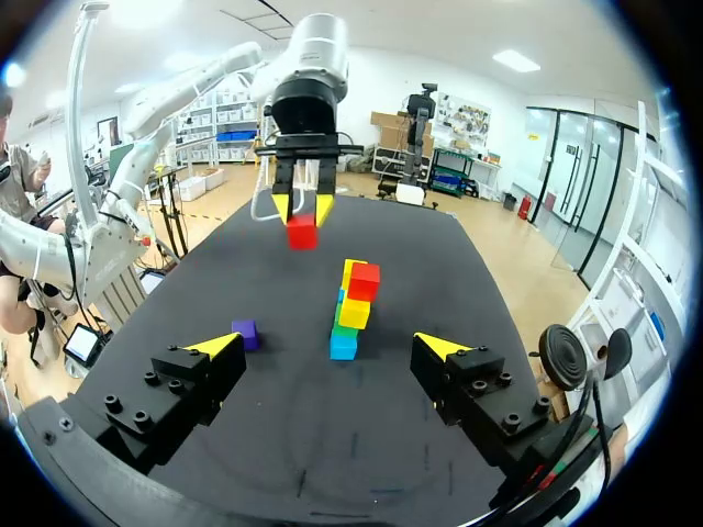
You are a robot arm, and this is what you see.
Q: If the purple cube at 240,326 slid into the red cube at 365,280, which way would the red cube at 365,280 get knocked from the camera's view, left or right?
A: right
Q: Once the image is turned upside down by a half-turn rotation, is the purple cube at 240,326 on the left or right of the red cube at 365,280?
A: right
